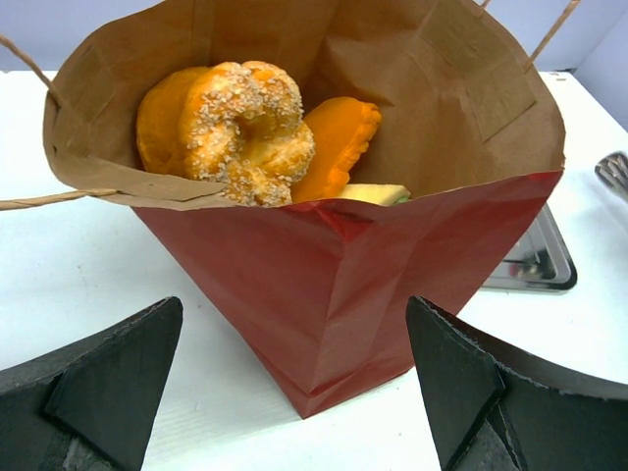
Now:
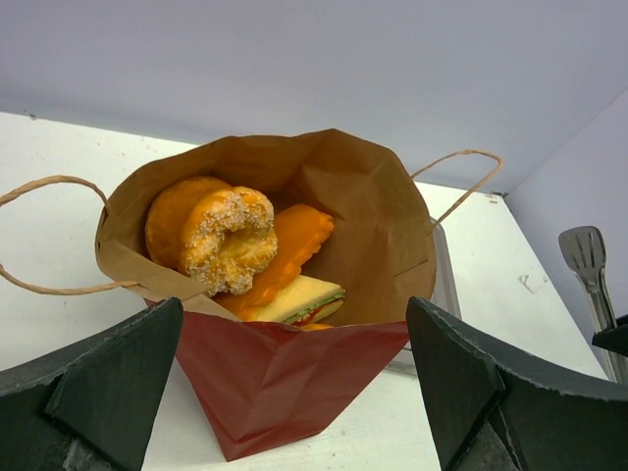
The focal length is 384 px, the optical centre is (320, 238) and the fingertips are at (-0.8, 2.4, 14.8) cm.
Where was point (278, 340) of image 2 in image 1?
[341, 233]
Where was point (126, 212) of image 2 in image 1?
[101, 118]
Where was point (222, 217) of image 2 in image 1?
[229, 97]
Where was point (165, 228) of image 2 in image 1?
[160, 135]
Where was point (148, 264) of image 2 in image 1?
[137, 173]
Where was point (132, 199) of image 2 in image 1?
[104, 97]
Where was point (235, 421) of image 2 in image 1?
[303, 370]
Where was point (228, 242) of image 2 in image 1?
[249, 148]
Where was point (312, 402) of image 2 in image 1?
[397, 333]
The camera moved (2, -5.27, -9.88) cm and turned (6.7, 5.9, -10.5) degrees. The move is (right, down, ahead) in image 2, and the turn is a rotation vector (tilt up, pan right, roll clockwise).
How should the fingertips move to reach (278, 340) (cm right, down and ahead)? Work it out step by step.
Match in image 1: (341, 233)
Lens distortion: small
With the camera's turn undone = (341, 233) rotated by (-6.7, -5.9, 10.5) degrees = (298, 278)
Shift in y = 278 - 340 = -62 px
Pixels from centre = 278 - 238 = 40 px
Depth = (focal length · move down - pixels from centre · move ahead) / shift = (384 · (-5.27) - 40 · (-9.88)) / (-62) = (-2023.68 - (-395.2)) / (-62) = -1628.48 / (-62) = 26.3 cm
Right of the camera = (x - centre x) · depth / focal length = (278 - 320) · 26.3 / 384 = -2.9 cm
Down from the camera = (y - centre y) · depth / focal length = (340 - 238) · 26.3 / 384 = 7.0 cm
Offset = (right, down, depth) - fingertips = (-2.9, 7.0, 26.3) - (-0.8, 2.4, 14.8) = (-2.1, 4.6, 11.5) cm
Is that point where the fingertips would close? no
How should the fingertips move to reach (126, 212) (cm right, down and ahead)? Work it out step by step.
Match in image 1: (101, 118)
Lens distortion: small
With the camera's turn undone = (101, 118) rotated by (-6.7, -5.9, 10.5) degrees = (78, 118)
Shift in y = 118 - 212 = -94 px
Pixels from centre = 118 - 238 = -120 px
Depth = (focal length · move down - pixels from centre · move ahead) / shift = (384 · (-5.27) - (-120) · (-9.88)) / (-94) = (-2023.68 - 1185.6) / (-94) = -3209.28 / (-94) = 34.1 cm
Right of the camera ≈ -17.4 cm
Down from the camera ≈ -2.3 cm
Offset = (right, down, depth) - fingertips = (-17.4, -2.3, 34.1) - (-0.8, 2.4, 14.8) = (-16.6, -4.7, 19.3) cm
Is that point where the fingertips would close? no
